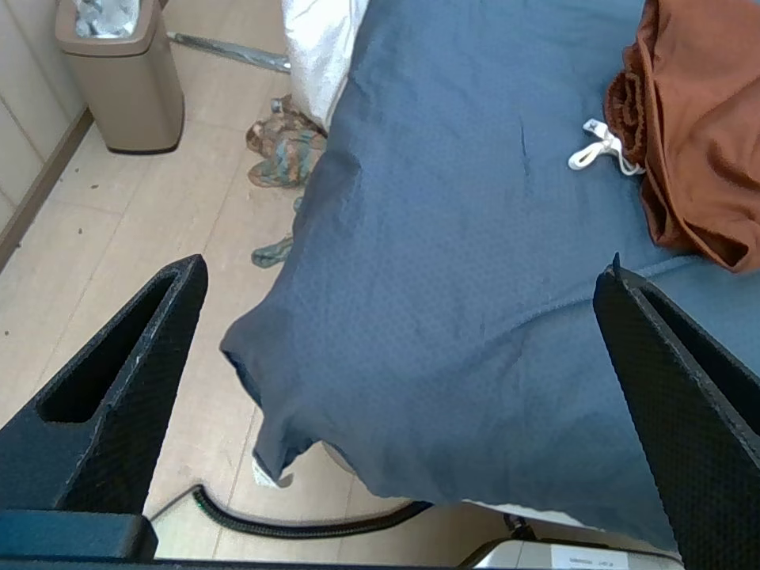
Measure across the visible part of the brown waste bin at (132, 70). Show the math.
Real size ≈ 18.4 cm
Edge pixels: (79, 84), (173, 60)
Size in pixels = √((173 - 79)² + (84 - 60)²) = 97 px
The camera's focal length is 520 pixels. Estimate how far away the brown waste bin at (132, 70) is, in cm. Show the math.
Distance from the camera = focal length · real size / size in pixels = 520 · 18.4 / 97 = 98.6 cm
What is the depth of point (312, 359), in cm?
40.8
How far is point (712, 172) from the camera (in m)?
0.45
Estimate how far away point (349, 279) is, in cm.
41.2
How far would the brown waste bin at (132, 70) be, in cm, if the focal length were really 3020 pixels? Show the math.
Distance from the camera = focal length · real size / size in pixels = 3020 · 18.4 / 97 = 572.9 cm
